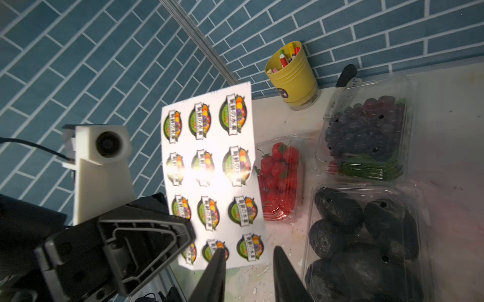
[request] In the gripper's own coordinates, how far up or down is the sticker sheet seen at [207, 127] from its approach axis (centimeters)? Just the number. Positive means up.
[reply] 4.8
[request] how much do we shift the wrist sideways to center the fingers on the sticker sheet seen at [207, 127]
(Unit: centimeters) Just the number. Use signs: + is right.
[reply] -3.0
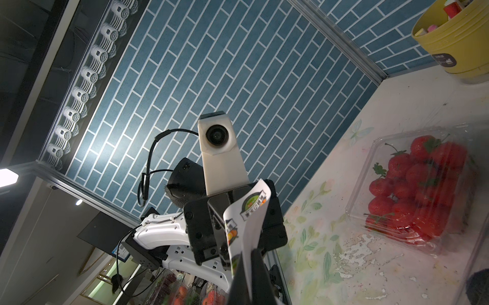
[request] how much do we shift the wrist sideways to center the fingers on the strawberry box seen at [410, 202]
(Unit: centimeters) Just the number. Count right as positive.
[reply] 27.5
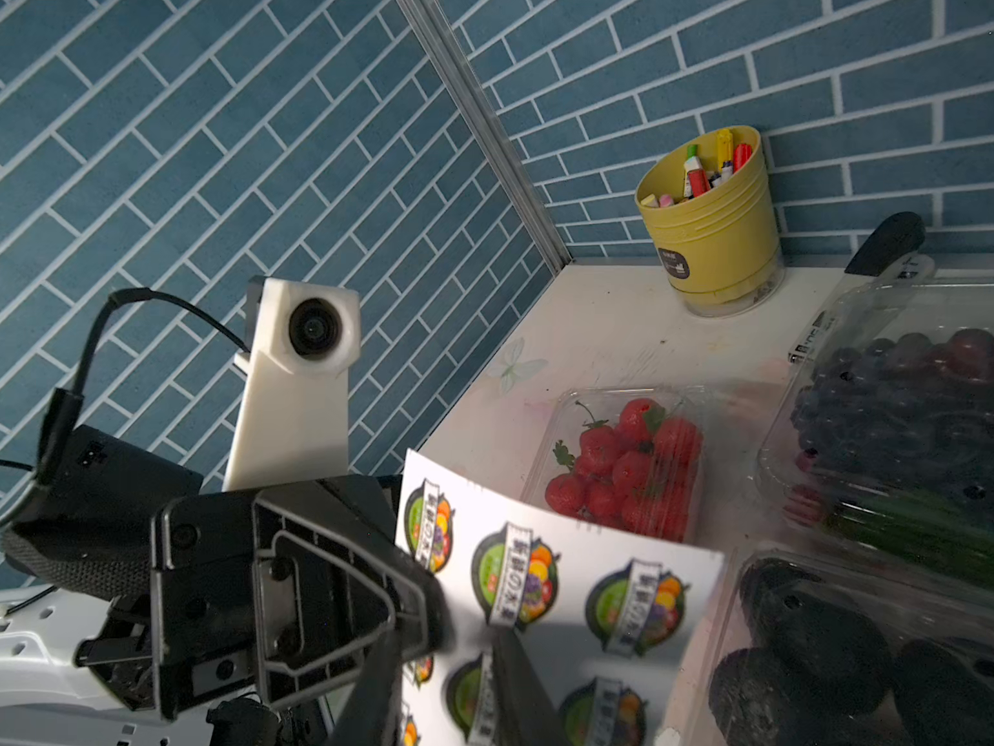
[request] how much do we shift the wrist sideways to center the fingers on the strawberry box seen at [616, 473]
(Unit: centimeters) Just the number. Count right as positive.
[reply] 16.8
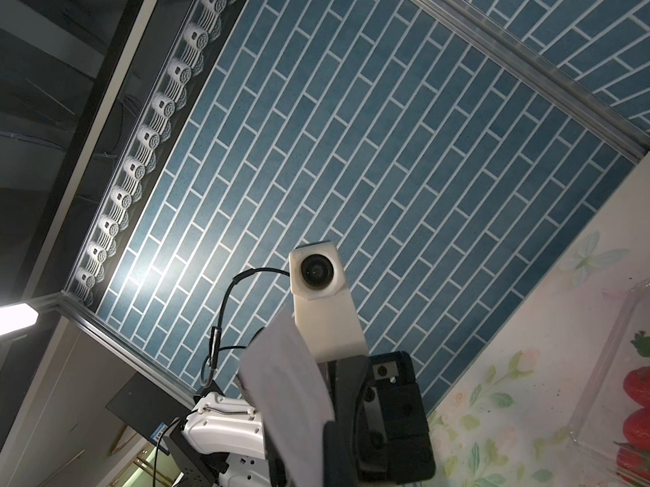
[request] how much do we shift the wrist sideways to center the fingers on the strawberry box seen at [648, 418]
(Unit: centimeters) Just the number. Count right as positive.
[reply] 29.8
